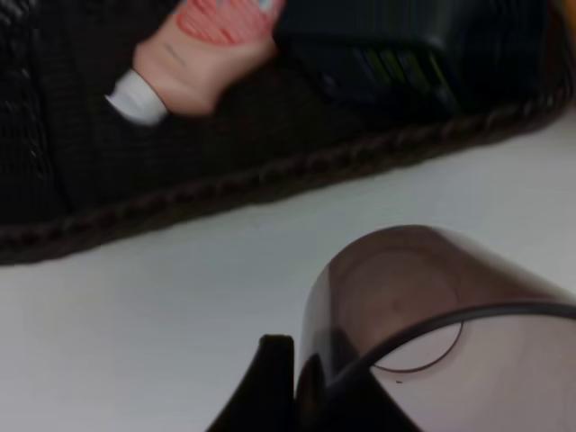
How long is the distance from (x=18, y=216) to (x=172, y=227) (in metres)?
0.08

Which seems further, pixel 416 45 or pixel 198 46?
pixel 198 46

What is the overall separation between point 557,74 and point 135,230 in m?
0.18

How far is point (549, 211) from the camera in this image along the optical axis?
0.33 m

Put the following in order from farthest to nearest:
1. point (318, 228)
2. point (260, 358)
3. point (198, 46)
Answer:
1. point (318, 228)
2. point (198, 46)
3. point (260, 358)

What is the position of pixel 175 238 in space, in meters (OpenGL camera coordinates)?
(-0.067, -0.012, -0.314)

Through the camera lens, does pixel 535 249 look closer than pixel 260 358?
No

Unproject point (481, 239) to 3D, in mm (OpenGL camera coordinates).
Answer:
(110, -13, -320)

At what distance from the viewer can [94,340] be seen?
30.3cm

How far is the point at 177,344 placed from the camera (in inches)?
11.99

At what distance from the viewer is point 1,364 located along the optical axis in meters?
0.30

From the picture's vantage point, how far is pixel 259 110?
12.31 inches

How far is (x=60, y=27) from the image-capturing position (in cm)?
32.6

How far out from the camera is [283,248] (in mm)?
316

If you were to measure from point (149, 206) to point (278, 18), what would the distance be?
4.95 inches

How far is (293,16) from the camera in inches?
10.58

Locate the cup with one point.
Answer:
(424, 316)

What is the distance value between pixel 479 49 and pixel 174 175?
0.17 meters
